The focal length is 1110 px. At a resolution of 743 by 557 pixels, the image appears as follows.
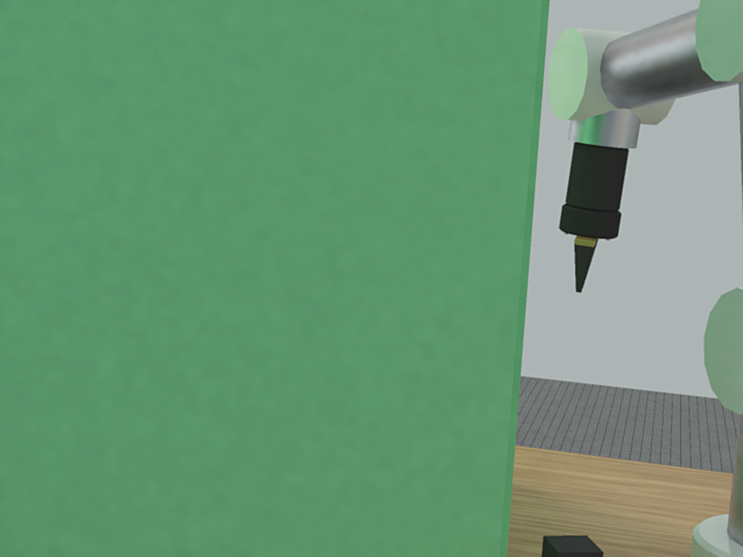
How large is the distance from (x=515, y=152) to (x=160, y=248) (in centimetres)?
25.4

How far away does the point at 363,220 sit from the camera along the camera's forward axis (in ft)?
2.512

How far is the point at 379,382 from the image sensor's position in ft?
2.561

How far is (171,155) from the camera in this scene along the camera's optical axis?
77.0cm

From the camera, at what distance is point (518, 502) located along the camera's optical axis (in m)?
1.042

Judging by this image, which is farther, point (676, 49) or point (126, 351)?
point (676, 49)

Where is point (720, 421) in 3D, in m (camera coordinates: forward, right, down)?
(4.950, 1.548, 0.634)

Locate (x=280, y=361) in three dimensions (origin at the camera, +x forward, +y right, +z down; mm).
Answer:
(784, -64, 59)

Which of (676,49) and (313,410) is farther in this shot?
(676,49)

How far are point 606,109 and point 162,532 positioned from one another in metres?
0.631

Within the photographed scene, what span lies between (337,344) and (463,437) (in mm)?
109

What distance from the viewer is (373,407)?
78.3 centimetres

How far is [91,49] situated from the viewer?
764 millimetres

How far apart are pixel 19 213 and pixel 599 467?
2.173 ft

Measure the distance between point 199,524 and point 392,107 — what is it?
329 millimetres

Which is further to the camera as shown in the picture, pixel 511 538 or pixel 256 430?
pixel 511 538

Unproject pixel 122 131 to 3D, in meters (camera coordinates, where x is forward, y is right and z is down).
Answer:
(0.771, -0.172, -0.102)

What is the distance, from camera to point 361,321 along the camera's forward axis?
2.544ft

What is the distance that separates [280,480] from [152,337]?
0.447ft

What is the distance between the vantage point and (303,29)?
2.464ft

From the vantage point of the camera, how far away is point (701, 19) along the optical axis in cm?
90.4
